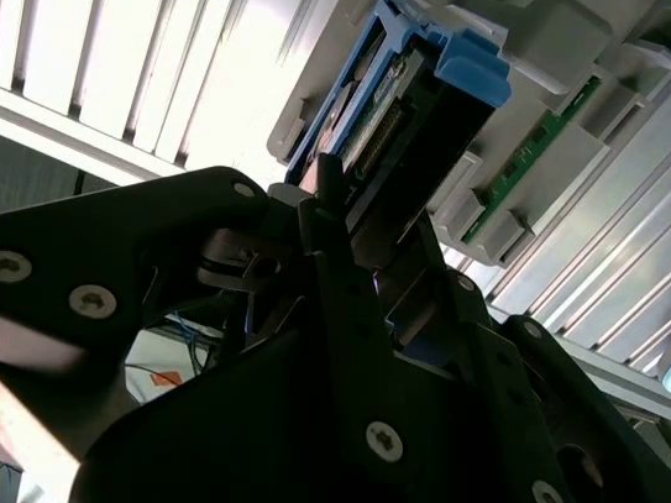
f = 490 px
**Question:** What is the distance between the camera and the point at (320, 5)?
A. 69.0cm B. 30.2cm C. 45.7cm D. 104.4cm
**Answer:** B

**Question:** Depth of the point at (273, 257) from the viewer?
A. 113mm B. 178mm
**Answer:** A

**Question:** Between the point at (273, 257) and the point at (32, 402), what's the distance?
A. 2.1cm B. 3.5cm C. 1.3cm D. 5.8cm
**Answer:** D

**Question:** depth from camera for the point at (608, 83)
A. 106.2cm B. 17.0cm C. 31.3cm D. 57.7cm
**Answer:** C

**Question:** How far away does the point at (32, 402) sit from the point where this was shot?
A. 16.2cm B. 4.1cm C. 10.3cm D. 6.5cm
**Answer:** D

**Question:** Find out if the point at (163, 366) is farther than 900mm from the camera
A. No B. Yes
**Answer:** B

